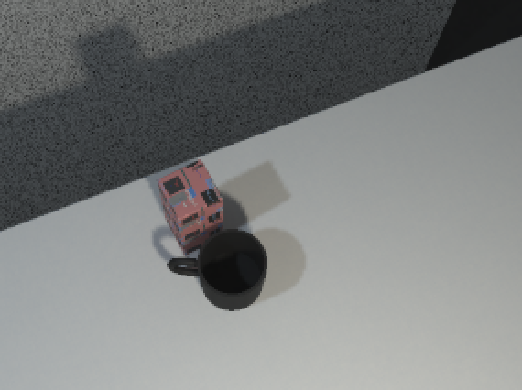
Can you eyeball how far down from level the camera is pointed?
69 degrees
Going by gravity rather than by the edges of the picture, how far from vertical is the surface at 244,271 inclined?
89 degrees
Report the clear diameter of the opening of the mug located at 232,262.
3.0 in
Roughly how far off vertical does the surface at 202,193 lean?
89 degrees
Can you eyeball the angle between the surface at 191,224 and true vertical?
1 degree
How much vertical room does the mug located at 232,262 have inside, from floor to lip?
3.0 in
